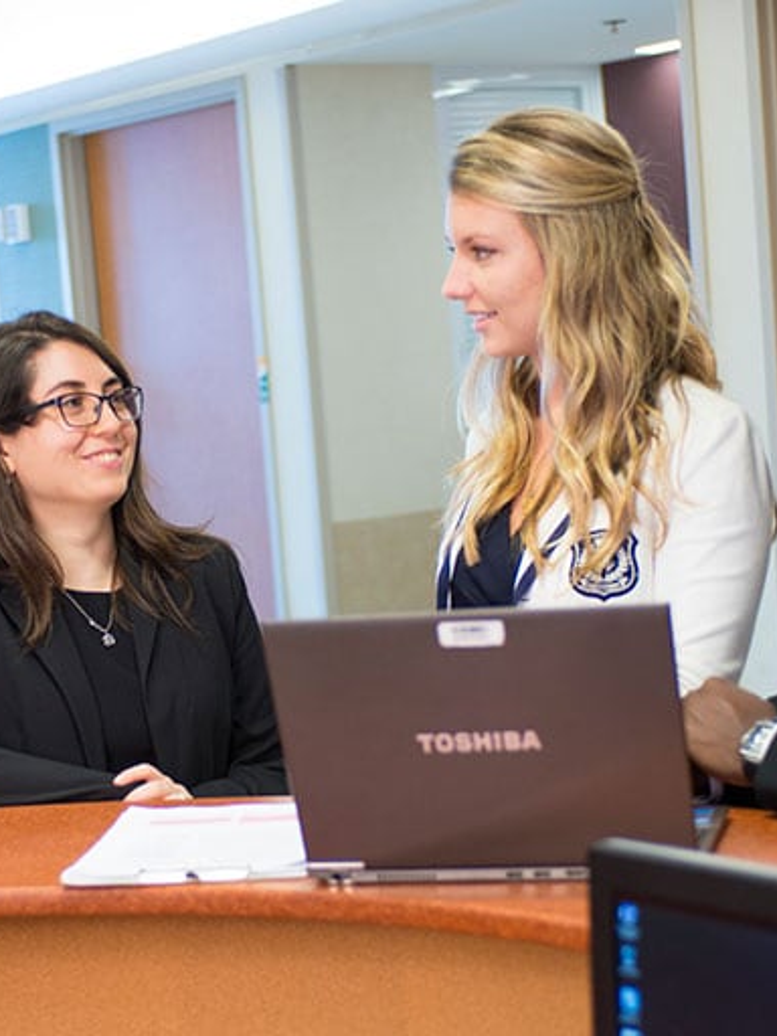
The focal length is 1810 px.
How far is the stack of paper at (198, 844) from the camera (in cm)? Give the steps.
Opposite edges: (62, 870), (307, 861)
Physical span: about 24.9 cm
Span in the image = sqrt((307 - 62)^2 + (870 - 861)^2) = 245 px
Depth = focal length * physical span / span in the image = 1810 * 24.9 / 245 = 184.0 cm
